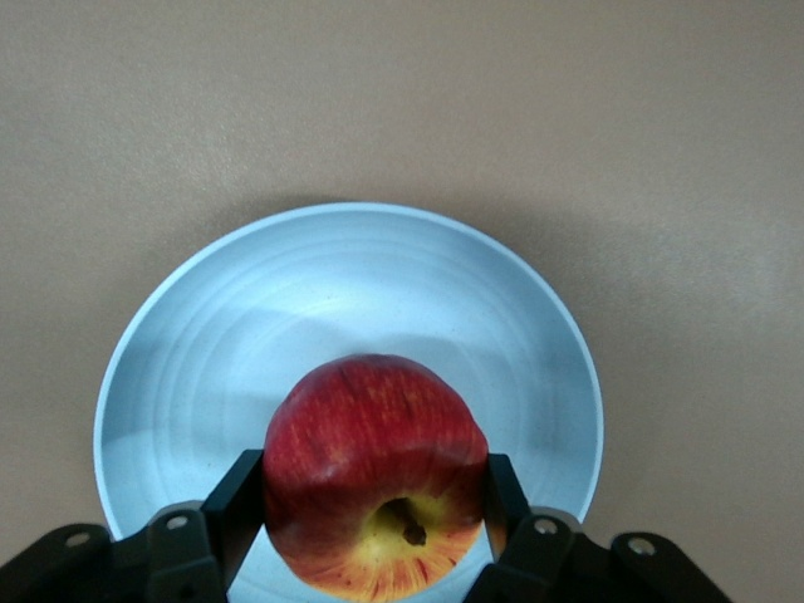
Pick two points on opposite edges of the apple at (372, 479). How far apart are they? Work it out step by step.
Actual span ≈ 6.3 cm
Endpoints: (263, 470), (482, 488)
Apparent span = sqrt((482 - 263)^2 + (488 - 470)^2) = 220 px
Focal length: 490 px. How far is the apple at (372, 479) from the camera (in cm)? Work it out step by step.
Distance = focal length * actual span / apparent span = 490 * 6.3 / 220 = 14.0 cm
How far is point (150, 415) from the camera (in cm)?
19.2
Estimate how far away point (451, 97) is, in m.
0.194
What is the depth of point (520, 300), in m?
0.197
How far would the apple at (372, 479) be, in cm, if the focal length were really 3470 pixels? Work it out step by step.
Distance = focal length * actual span / apparent span = 3470 * 6.3 / 220 = 99.4 cm
